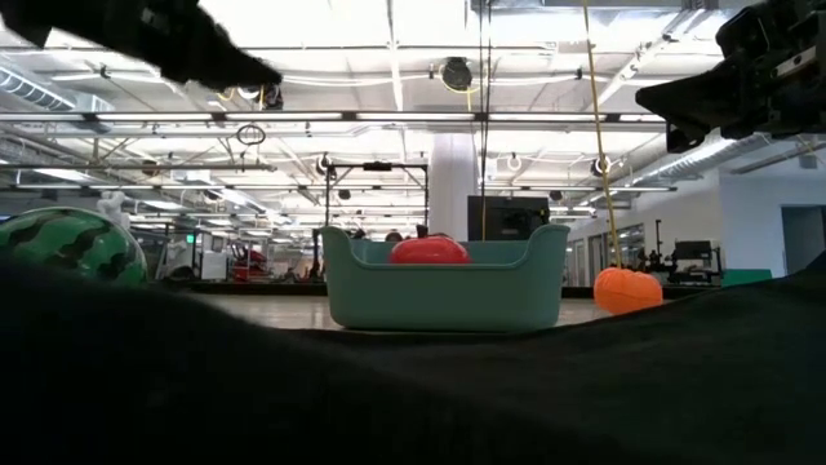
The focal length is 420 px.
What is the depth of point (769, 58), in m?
0.352
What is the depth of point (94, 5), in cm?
33.6
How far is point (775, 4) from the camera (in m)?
0.353
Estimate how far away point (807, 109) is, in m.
0.308
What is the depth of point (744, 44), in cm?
38.0
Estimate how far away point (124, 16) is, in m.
0.280
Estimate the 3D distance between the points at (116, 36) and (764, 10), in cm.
50.4
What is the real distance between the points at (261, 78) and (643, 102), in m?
0.340
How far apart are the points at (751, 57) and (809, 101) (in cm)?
11.0
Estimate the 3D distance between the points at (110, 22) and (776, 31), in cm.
51.3
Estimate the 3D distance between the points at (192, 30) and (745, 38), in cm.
47.6
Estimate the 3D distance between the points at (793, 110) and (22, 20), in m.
0.607
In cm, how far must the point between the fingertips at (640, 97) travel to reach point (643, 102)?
0.8
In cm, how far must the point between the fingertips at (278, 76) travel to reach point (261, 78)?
1.5
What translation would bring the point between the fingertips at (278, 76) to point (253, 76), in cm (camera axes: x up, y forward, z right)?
-0.4, -1.0, -1.8
